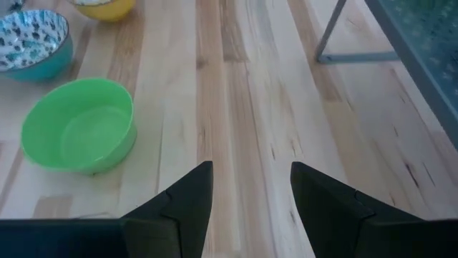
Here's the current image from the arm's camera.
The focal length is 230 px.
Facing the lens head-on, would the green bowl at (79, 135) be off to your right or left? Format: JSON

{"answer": "right"}

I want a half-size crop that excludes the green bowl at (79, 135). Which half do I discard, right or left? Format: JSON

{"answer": "left"}

